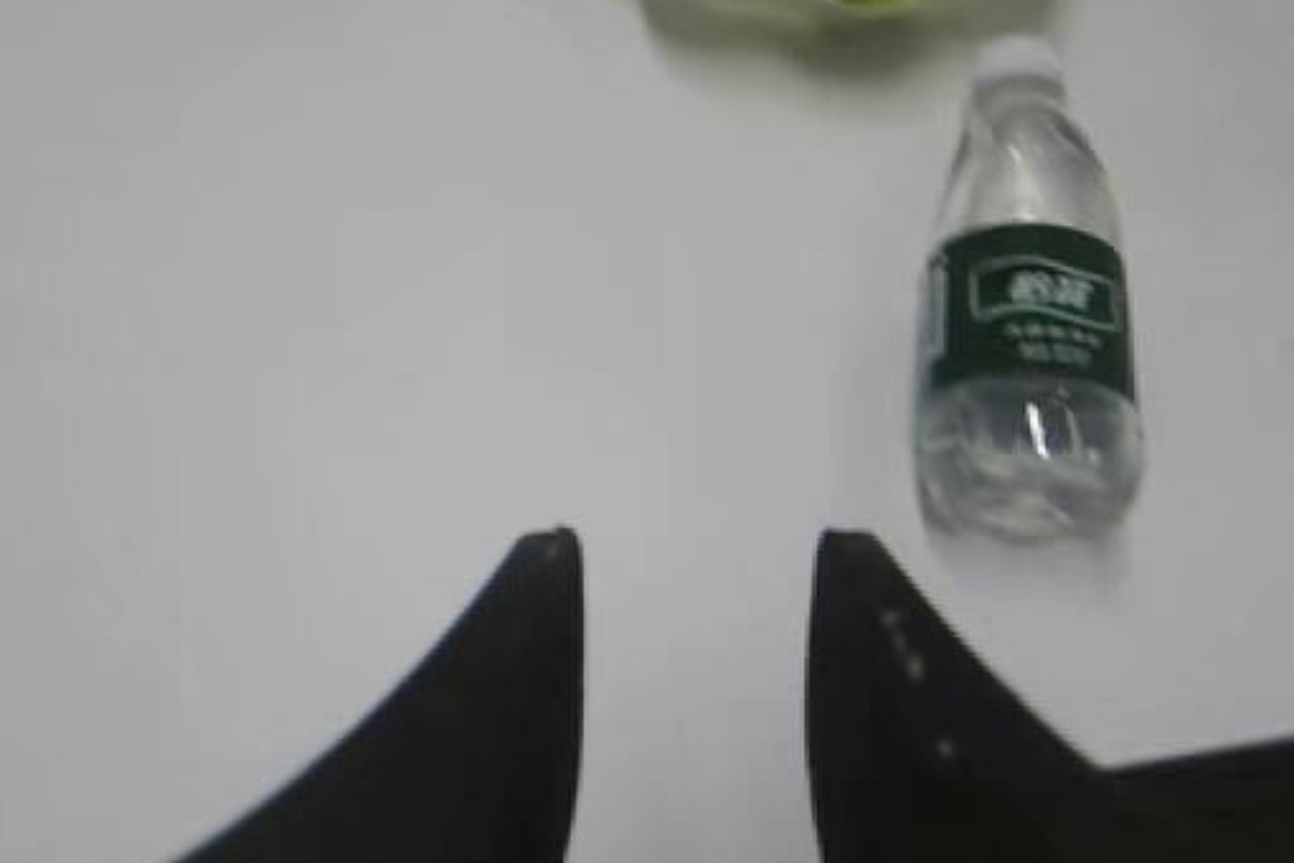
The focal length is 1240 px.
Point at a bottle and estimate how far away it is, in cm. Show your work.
Location: (1026, 407)
Edges: (924, 289), (1125, 289)
Apparent size = 1125 - 924 = 201 px
Real size: about 5.5 cm
Distance from the camera = focal length * real size / apparent size = 1240 * 5.5 / 201 = 33.9 cm
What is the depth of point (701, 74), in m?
0.469
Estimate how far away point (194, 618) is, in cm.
34.4
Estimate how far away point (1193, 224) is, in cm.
43.7
